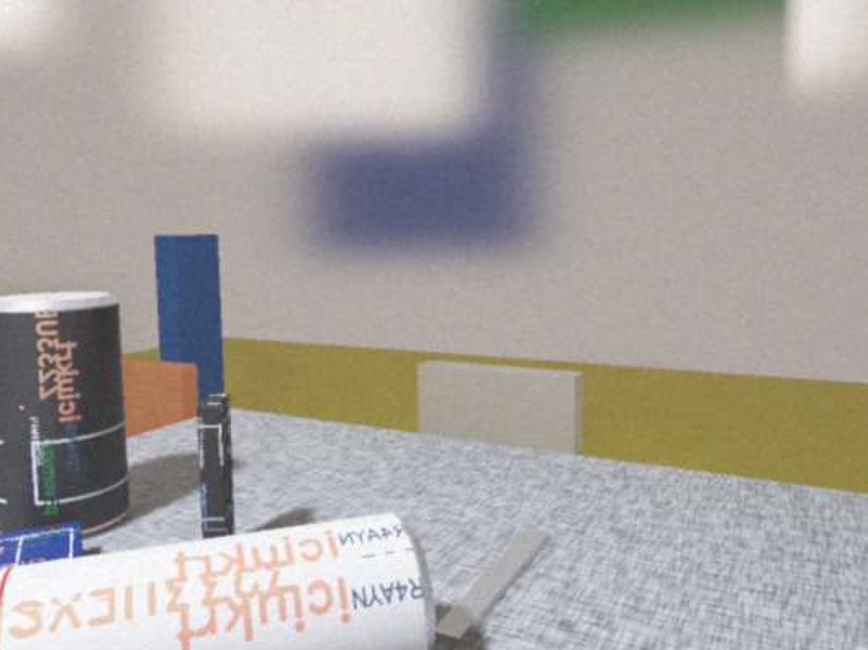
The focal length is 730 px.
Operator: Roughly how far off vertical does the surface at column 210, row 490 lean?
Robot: 0 degrees.
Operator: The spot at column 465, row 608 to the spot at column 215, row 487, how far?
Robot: 123 millimeters.
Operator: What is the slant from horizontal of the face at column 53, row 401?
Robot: 90 degrees.
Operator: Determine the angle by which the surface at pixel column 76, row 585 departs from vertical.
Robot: 68 degrees.
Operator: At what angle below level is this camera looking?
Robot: 7 degrees.
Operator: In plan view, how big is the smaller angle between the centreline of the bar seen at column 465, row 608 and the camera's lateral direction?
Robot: 64 degrees.
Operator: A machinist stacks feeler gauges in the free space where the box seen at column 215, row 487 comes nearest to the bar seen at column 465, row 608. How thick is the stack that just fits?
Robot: 109 millimeters.
